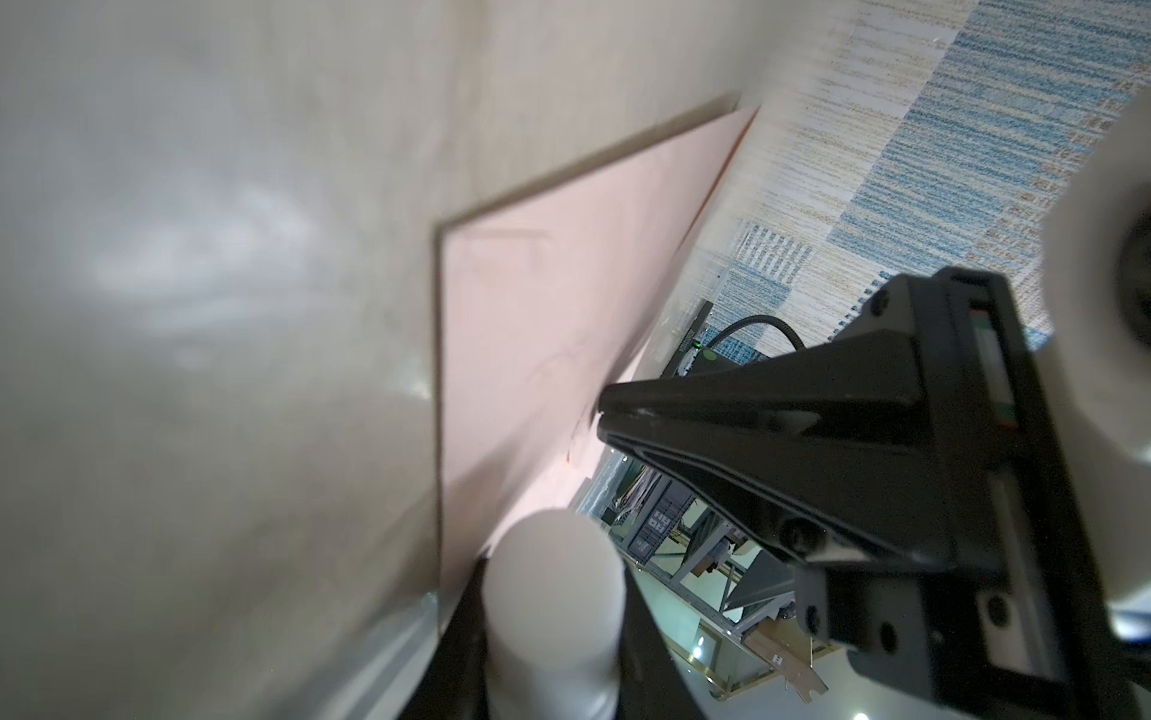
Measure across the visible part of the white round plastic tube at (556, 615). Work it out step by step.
Physical span ≈ 2.3 cm
Edge pixels: (485, 615), (623, 615)
Apparent span = 623 - 485 = 138 px
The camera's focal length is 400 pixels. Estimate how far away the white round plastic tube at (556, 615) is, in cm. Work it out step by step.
Distance from the camera = focal length · physical span / apparent span = 400 · 2.3 / 138 = 6.7 cm
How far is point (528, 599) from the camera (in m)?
0.063
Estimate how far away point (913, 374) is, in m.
0.104
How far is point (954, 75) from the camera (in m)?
0.461
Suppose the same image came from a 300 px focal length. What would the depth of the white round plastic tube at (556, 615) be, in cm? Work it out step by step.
Distance from the camera = focal length · physical span / apparent span = 300 · 2.3 / 138 = 5.0 cm
